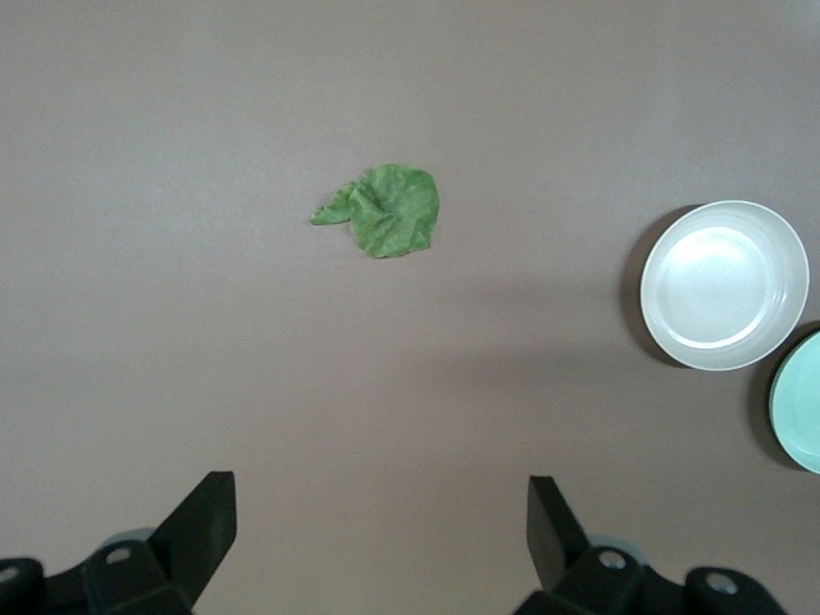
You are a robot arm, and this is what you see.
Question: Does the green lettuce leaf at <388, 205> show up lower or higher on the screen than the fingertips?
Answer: Higher.

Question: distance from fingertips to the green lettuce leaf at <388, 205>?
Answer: Roughly 0.433 m.

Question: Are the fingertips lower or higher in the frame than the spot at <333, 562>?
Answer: Higher.

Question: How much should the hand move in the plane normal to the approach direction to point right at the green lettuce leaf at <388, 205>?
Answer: Left 0.019 m; up 0.147 m.

